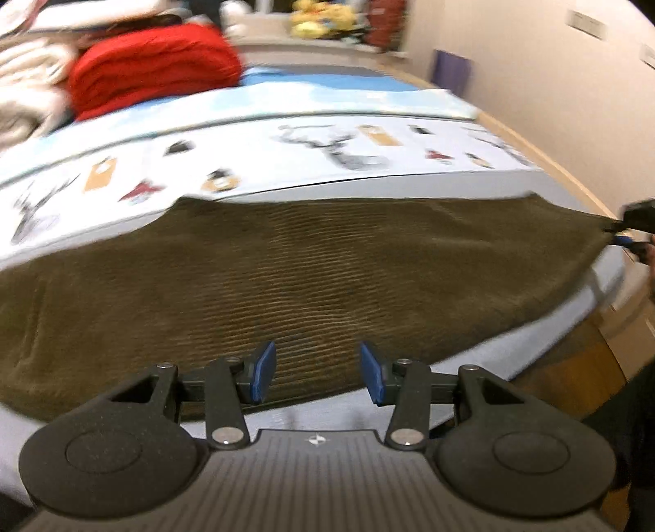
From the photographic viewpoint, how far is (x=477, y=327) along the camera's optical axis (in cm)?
29.9

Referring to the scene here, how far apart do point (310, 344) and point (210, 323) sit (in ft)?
0.31

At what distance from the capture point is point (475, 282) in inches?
13.47

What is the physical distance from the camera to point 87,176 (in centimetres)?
43.7

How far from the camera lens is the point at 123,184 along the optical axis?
423 millimetres

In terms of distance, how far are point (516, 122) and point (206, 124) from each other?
4.387 feet

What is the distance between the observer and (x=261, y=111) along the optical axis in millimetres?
674

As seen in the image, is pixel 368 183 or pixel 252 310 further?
pixel 368 183

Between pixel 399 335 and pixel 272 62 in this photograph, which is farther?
pixel 272 62

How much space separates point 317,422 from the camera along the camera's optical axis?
0.22m

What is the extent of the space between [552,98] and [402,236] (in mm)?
1245

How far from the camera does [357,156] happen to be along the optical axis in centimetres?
55.1

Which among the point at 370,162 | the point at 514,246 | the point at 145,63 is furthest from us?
the point at 145,63

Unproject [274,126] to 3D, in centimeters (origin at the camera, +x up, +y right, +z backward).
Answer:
(33.4, -10.4, -62.6)

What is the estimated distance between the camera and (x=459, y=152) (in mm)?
661

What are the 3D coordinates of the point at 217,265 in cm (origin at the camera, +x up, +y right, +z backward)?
(0.9, -11.1, -31.6)

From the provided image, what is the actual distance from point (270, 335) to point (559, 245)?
0.52 meters

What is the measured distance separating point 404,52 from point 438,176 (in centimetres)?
131.0

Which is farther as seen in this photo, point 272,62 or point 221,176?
point 272,62

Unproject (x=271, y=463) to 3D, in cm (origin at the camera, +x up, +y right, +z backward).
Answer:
(-3.8, -1.0, -5.2)

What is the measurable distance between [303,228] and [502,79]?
144.2 centimetres

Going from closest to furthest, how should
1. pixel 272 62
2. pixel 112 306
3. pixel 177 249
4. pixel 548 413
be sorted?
1. pixel 548 413
2. pixel 112 306
3. pixel 177 249
4. pixel 272 62

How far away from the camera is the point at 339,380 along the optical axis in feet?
0.80
